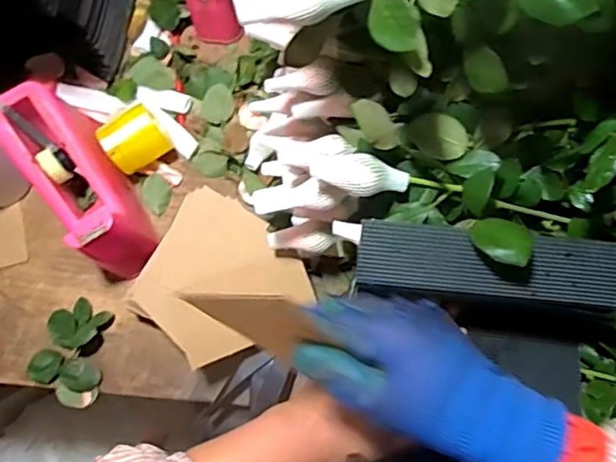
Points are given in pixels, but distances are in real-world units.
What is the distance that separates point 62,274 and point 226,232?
8.04 inches

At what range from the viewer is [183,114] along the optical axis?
0.687m

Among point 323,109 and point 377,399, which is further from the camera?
point 323,109

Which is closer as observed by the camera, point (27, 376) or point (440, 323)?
point (440, 323)

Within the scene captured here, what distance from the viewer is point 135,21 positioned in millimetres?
733

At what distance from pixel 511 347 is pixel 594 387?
0.271 ft

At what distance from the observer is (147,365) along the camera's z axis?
64.7 cm

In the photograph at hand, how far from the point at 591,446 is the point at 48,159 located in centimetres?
55.8

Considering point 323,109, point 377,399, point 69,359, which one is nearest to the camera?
point 377,399

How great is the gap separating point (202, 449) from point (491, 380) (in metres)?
0.243

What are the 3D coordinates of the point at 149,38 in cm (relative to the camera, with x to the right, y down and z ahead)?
(-18.9, -23.8, 72.2)

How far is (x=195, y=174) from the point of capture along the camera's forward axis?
26.89 inches

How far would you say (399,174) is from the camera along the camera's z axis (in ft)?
1.532

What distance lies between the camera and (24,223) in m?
0.687

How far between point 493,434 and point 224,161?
1.551 ft

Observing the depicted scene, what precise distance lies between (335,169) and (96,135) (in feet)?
1.008

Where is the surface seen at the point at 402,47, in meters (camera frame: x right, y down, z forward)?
(0.062, -0.117, 0.352)

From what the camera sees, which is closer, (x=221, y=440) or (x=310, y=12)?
(x=310, y=12)

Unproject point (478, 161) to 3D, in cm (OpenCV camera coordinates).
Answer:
(14.7, -5.9, 45.9)

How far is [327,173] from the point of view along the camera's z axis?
466mm

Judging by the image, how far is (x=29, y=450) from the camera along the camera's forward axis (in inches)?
45.41

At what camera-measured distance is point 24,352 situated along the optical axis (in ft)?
2.156

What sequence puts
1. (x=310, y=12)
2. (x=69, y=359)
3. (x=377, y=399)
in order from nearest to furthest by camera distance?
(x=377, y=399), (x=310, y=12), (x=69, y=359)
